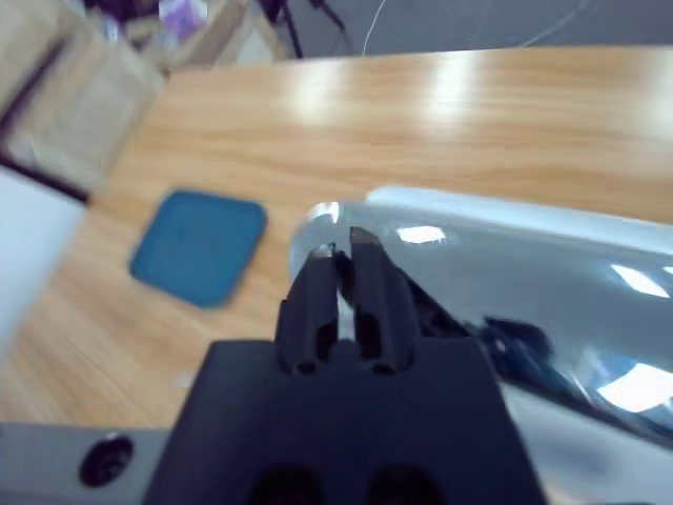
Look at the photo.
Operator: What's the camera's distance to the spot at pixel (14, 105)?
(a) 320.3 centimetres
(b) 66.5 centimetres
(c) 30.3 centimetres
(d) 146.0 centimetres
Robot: (b) 66.5 centimetres
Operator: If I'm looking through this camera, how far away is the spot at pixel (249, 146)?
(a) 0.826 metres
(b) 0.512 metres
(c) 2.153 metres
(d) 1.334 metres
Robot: (b) 0.512 metres
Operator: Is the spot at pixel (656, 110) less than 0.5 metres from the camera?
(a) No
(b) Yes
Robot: (b) Yes
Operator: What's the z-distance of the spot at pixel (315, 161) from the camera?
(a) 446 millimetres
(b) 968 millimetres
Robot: (a) 446 millimetres
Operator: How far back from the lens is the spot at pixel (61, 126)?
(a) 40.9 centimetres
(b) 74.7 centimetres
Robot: (b) 74.7 centimetres
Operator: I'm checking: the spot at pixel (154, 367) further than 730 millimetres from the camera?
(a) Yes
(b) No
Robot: (b) No
